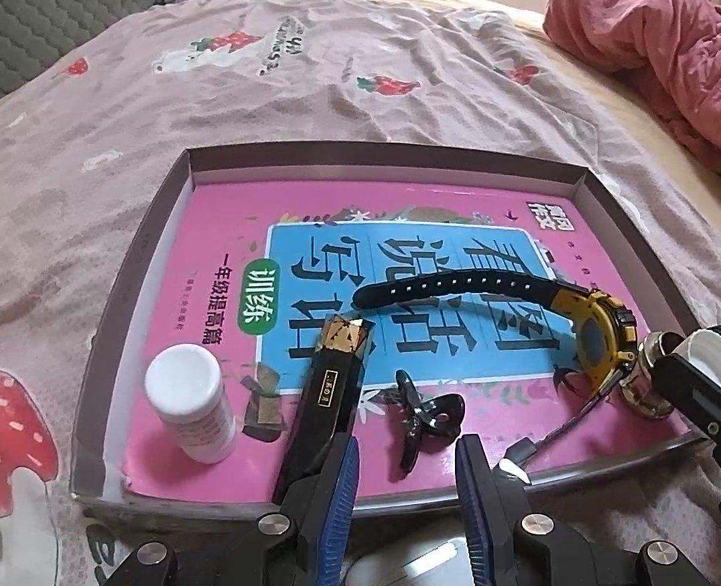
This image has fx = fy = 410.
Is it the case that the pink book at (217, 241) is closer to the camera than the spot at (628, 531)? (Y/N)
N
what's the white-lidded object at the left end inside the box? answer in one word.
bottle
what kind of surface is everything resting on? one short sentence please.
it's all on a bed with a pale pink strawberry-print sheet.
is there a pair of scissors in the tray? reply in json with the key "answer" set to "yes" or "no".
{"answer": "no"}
